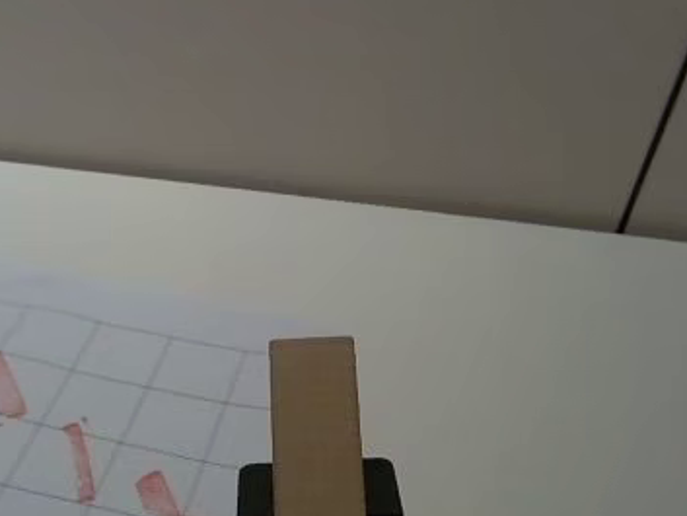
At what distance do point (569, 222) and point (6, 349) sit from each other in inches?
11.68

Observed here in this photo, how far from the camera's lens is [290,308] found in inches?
14.61

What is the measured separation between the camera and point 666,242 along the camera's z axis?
42.0 cm

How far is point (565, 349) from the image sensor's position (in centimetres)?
36.5

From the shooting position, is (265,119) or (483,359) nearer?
(483,359)

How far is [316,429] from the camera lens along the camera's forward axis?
0.514 ft

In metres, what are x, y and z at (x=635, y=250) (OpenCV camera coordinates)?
(0.153, -0.004, 0.415)

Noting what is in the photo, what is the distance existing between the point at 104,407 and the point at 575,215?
0.866 feet

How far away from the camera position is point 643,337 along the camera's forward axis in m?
0.37

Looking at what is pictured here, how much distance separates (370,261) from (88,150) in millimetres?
177

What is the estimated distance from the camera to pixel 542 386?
349mm

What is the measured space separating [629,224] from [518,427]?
14.9 centimetres

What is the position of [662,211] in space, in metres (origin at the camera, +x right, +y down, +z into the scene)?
(0.167, -0.024, 0.415)

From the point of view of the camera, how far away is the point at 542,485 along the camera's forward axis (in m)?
0.32

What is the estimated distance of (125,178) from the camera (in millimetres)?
434

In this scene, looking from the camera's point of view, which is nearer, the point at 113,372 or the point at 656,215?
the point at 113,372

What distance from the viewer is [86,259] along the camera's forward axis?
38.4cm

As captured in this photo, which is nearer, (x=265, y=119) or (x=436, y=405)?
(x=436, y=405)

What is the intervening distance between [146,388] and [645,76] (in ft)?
0.88

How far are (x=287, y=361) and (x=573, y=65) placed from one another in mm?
263

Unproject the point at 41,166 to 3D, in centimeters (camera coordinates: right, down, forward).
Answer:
(-17.6, -5.3, 43.8)
